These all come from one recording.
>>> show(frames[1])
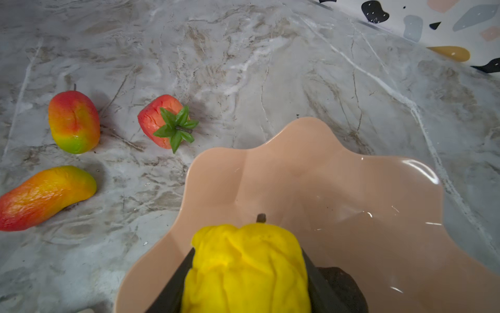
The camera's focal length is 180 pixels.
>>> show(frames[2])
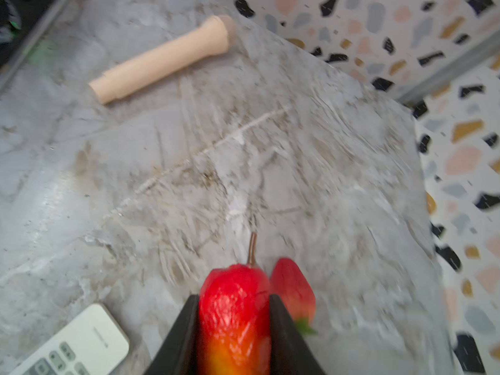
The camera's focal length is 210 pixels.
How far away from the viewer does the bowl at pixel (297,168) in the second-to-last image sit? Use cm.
16.8 centimetres.

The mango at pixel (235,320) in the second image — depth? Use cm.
7.8 centimetres.

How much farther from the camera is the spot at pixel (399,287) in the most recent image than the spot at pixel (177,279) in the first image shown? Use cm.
31.1 centimetres.

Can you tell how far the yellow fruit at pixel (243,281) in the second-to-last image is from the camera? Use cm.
5.6 centimetres.

